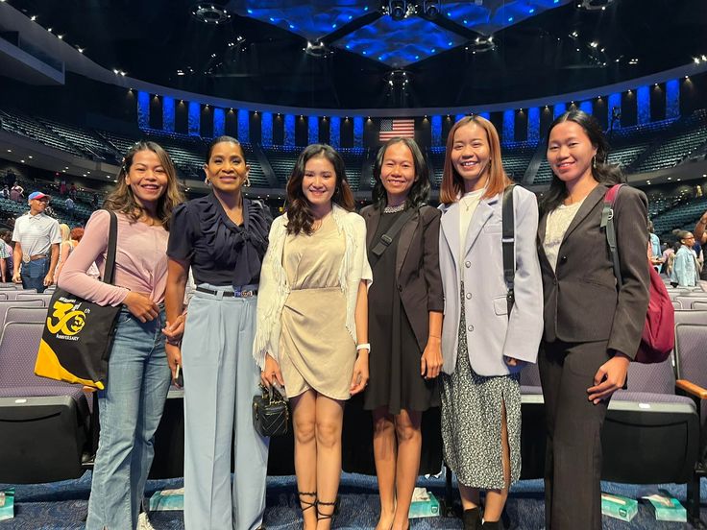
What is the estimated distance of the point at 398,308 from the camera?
2.10 m

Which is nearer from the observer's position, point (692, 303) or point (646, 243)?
point (646, 243)

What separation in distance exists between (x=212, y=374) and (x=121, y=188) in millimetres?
871

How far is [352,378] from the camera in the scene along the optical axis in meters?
2.08

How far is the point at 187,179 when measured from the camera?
1051 inches

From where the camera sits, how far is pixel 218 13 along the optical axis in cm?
1767

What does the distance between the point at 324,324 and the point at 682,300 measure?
347 centimetres

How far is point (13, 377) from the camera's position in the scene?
8.93 feet

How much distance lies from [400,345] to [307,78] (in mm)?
24165

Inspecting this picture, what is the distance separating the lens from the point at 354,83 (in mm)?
26297

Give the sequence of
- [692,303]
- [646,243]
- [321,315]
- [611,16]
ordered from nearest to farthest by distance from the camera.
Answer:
[646,243]
[321,315]
[692,303]
[611,16]

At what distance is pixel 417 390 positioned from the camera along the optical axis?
208cm

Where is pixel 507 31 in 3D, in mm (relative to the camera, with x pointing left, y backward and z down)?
(-6165, -20266, -9353)

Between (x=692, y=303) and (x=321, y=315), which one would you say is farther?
(x=692, y=303)

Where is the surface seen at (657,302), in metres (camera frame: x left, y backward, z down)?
(-1.07, -1.78, 0.13)

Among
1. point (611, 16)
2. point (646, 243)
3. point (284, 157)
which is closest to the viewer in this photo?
point (646, 243)

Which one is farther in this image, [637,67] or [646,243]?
[637,67]

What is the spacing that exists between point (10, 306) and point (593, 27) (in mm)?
21419

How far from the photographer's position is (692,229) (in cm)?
1948

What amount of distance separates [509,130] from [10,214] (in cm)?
2449

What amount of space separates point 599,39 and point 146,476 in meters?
22.9

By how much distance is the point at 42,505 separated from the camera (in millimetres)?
2566

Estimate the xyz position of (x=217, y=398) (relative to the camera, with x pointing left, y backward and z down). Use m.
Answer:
(0.56, -2.07, 0.55)
